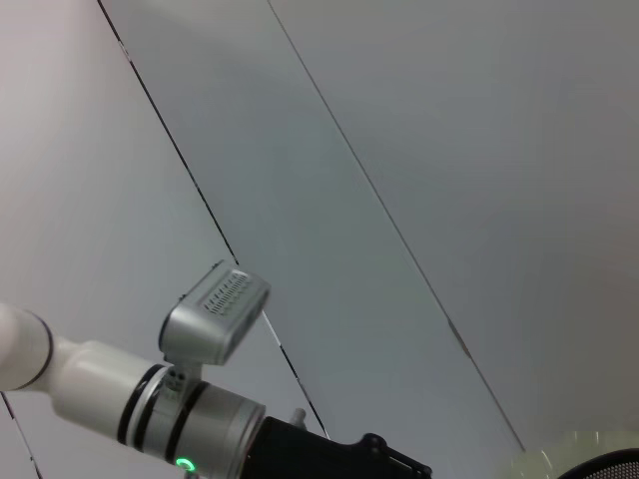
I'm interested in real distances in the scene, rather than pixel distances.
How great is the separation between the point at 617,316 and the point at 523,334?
0.106 m

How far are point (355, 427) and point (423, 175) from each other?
0.457 m

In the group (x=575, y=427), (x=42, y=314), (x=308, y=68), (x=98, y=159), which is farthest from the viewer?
(x=98, y=159)

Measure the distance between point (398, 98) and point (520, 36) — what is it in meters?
0.157

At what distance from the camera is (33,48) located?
3.309 feet

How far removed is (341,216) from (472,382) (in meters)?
0.263

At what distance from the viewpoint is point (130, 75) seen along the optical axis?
1.084 m

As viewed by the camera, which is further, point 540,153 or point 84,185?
point 84,185

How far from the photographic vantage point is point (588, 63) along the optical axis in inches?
19.40

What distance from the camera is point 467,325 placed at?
27.06 inches

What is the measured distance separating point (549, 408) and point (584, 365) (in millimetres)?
75

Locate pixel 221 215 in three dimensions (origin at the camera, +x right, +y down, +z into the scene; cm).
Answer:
(-18.1, -4.5, 104.0)

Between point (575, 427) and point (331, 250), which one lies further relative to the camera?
point (331, 250)

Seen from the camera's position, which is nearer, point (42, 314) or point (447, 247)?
point (447, 247)

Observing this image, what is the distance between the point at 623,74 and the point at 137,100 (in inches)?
32.70

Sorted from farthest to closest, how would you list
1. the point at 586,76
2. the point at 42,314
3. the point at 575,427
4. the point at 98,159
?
1. the point at 98,159
2. the point at 42,314
3. the point at 575,427
4. the point at 586,76

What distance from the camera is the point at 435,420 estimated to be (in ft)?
2.575

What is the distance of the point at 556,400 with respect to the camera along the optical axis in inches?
24.69

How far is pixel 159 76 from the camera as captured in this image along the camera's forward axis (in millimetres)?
1039

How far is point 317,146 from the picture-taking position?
0.785m

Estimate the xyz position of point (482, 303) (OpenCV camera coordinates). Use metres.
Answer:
(0.170, 0.069, 0.660)

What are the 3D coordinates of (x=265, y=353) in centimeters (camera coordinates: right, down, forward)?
(-10.2, 18.9, 101.4)

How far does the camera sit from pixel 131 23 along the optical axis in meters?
1.053
